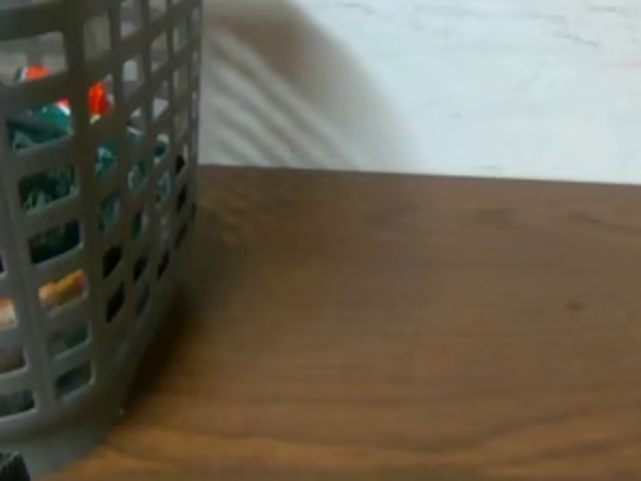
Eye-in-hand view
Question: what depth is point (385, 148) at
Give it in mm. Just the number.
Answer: 617

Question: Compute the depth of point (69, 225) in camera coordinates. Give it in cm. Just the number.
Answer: 27.8

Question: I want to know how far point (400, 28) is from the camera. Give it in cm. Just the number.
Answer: 56.7

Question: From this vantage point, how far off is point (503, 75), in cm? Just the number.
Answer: 57.5

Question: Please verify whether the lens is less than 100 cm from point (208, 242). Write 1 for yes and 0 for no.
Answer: 1

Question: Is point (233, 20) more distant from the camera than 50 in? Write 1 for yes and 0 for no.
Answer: 0

